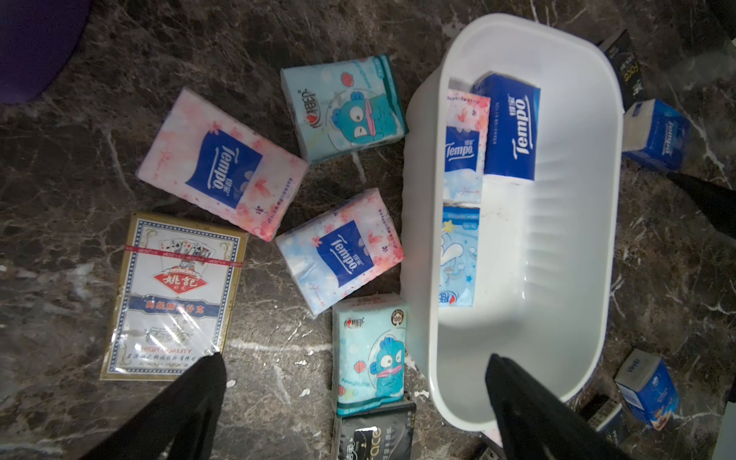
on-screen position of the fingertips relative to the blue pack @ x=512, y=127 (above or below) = below
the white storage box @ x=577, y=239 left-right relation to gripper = right
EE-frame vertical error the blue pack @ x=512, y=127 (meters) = up 0.060
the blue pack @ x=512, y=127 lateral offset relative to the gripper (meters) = right 0.116
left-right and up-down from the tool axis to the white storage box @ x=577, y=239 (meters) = right 0.184 / down 0.022
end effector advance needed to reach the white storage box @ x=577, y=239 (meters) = 0.127
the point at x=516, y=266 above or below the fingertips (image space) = above
